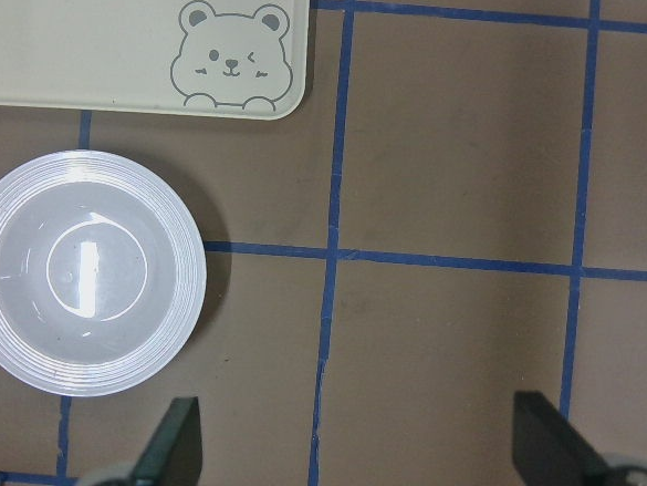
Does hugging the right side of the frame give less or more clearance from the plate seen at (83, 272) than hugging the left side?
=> more
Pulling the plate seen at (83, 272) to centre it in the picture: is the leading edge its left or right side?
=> right
